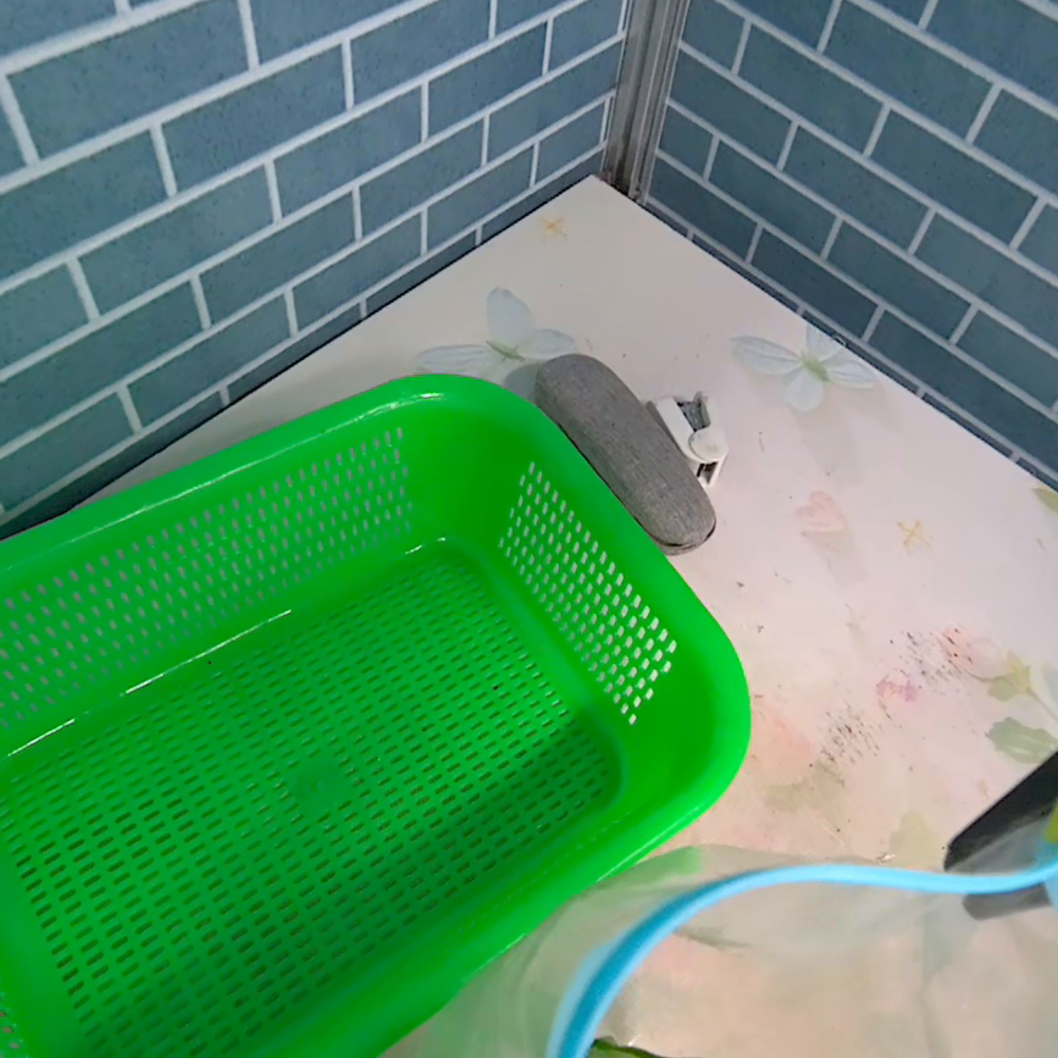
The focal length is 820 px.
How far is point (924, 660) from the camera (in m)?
0.518
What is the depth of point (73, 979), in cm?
37.2
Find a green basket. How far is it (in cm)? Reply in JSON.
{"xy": [178, 782], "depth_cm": 41.7}
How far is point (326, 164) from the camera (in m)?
0.494
